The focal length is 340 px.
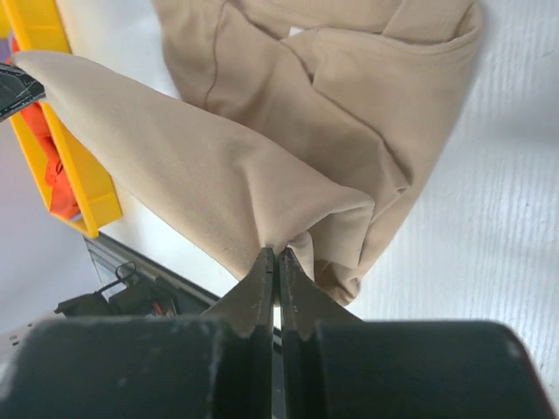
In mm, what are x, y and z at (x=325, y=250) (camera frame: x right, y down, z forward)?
(35, 30, 265)

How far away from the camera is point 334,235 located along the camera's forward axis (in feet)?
0.830

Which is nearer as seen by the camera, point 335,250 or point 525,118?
point 525,118

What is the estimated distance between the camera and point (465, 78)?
0.183 meters

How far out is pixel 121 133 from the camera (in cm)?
19.5

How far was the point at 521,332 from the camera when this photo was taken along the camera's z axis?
21.9 cm

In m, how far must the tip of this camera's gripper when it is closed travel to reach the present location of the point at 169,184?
0.074

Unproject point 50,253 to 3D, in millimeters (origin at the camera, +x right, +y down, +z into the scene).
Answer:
(-537, 97, 794)

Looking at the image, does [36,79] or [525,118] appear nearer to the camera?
[525,118]

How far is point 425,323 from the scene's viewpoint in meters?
0.034

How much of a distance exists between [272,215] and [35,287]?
0.860 meters

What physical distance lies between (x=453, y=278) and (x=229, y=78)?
0.243 meters

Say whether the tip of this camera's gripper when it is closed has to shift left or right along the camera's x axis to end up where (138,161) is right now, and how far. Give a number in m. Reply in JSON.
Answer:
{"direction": "left", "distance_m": 0.077}

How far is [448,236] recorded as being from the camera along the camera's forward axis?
23.1 centimetres

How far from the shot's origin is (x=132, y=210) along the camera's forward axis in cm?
54.9

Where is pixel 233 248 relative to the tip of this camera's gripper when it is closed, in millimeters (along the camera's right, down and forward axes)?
(-21, 0, 14)

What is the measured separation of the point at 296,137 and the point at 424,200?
107mm

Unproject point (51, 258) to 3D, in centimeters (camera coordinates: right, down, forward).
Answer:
(-53.6, 10.9, 79.9)

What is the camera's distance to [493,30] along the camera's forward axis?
7.05 inches

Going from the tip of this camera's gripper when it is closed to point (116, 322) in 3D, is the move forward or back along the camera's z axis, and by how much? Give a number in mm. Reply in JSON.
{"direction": "back", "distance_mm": 115}

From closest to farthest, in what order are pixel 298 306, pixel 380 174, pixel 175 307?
pixel 298 306 → pixel 380 174 → pixel 175 307

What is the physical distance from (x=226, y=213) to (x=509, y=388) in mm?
149

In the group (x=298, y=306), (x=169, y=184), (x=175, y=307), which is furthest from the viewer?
(x=175, y=307)

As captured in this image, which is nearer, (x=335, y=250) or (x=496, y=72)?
(x=496, y=72)

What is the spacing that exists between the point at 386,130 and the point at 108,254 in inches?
26.29

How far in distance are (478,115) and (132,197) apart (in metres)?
0.481

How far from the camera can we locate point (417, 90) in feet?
0.662
